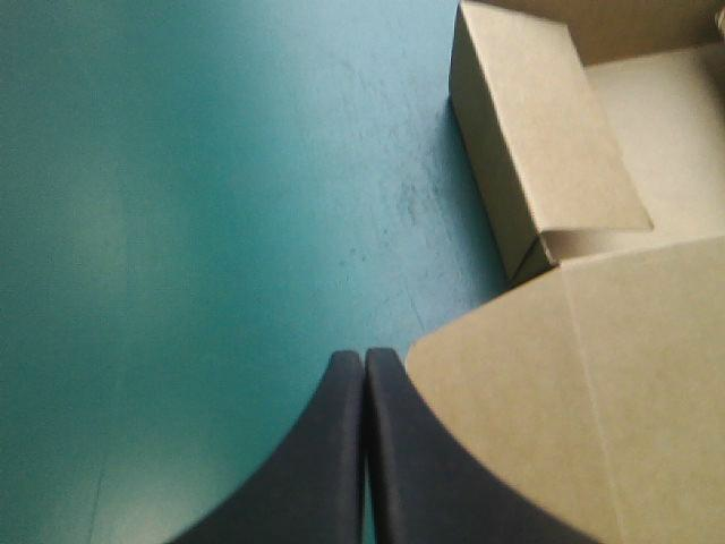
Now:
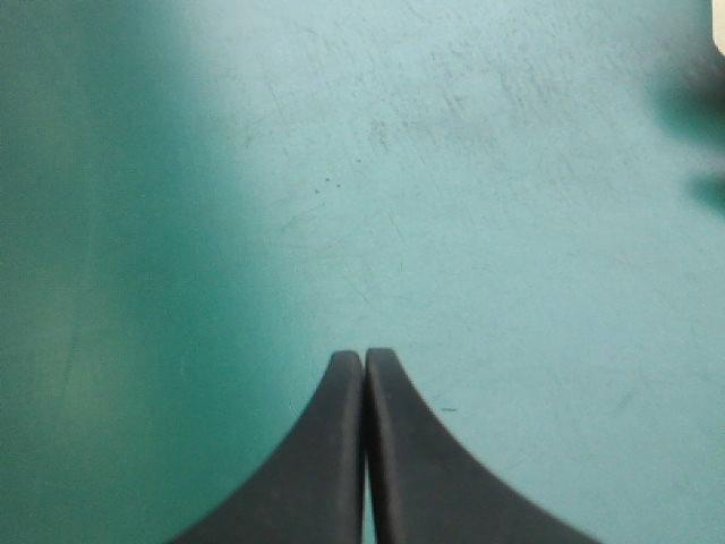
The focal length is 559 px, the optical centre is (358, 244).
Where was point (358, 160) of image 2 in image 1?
[386, 226]
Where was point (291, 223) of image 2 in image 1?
[317, 296]
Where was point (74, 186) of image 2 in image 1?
[113, 234]
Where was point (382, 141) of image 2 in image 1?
[412, 204]
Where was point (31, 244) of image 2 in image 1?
[76, 297]
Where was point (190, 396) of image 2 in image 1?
[221, 471]
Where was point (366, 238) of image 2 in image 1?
[388, 319]
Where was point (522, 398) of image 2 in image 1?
hidden
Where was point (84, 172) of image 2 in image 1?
[122, 219]
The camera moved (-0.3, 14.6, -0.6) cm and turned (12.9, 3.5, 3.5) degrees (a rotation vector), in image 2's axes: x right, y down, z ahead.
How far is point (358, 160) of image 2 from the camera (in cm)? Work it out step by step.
Match in image 1: (386, 226)
Lens distortion: small
Corrected for the turn = (386, 226) rotated by (-12.9, -3.5, -3.5) degrees = (355, 352)
Disparity in y = 352 − 160 = 192 px
Pixels from centre = 352 − 244 = 108 px
Depth = (focal length × move down − pixels from centre × move ahead) ÷ disparity = (559 × 14.6 − 108 × (-0.6)) ÷ 192 = (8161.4 − (-64.8)) ÷ 192 = 8226.2 ÷ 192 = 42.8 cm
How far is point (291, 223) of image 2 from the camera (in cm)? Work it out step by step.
Match in image 1: (317, 296)
Lens distortion: small
Corrected for the turn = (317, 296) rotated by (-12.9, -3.5, -3.5) degrees = (287, 432)
Disparity in y = 432 − 223 = 209 px
Pixels from centre = 432 − 244 = 188 px
Depth = (focal length × move down − pixels from centre × move ahead) ÷ disparity = (559 × 14.6 − 188 × (-0.6)) ÷ 209 = (8161.4 − (-112.8)) ÷ 209 = 8274.2 ÷ 209 = 39.6 cm
